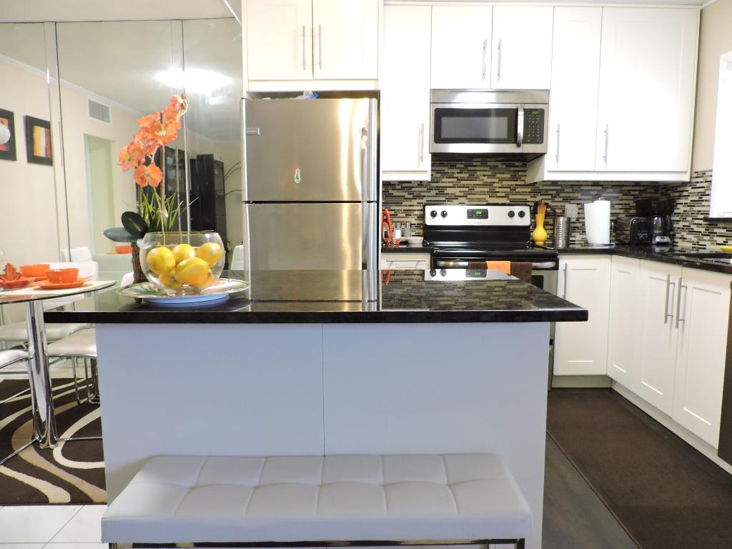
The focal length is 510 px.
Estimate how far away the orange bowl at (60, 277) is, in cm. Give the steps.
Opposite edges: (46, 277), (78, 275)
Physical size: about 16.1 cm
Size in the image = sqrt((78 - 46)^2 + (277 - 275)^2) = 32 px
Distance from the camera = focal length * physical size / size in the image = 510 * 16.1 / 32 = 256.6 cm
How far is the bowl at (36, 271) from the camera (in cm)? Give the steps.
Opposite edges: (20, 271), (50, 269)
Physical size: about 16.1 cm
Size in the image = sqrt((50 - 20)^2 + (271 - 269)^2) = 30 px
Distance from the camera = focal length * physical size / size in the image = 510 * 16.1 / 30 = 273.7 cm
